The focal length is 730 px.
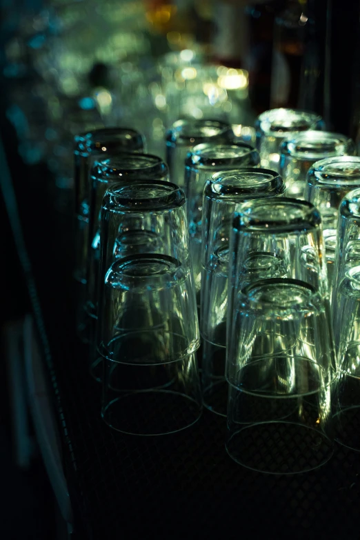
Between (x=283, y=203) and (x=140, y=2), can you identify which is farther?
(x=140, y=2)

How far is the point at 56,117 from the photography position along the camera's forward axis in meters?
1.72

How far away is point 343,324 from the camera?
2.20 feet

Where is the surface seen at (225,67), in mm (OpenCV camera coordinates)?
(103, -464, 1663)

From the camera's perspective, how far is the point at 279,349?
0.67 metres

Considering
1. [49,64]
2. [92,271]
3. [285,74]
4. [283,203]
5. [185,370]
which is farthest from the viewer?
[49,64]

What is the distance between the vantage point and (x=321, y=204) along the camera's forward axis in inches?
29.4

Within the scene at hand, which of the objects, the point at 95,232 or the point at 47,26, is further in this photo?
the point at 47,26

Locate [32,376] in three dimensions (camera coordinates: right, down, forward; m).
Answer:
(-0.22, 0.16, 1.09)

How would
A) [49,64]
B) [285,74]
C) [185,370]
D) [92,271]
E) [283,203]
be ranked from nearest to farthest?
[283,203], [185,370], [92,271], [285,74], [49,64]

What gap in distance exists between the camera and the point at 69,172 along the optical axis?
157 cm

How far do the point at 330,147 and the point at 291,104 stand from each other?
0.48m

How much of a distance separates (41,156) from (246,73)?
1.86 ft

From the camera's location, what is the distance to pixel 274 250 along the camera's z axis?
0.65m

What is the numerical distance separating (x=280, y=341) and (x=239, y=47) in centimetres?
121

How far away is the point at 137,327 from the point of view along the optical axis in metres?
0.81

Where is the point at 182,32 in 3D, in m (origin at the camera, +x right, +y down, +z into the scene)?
(0.01, -0.72, 2.21)

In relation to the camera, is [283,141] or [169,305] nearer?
[169,305]

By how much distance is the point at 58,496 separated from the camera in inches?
30.7

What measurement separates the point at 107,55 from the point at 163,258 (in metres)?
1.61

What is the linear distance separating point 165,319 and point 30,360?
48cm

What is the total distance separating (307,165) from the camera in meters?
0.83

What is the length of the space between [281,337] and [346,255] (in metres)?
0.10
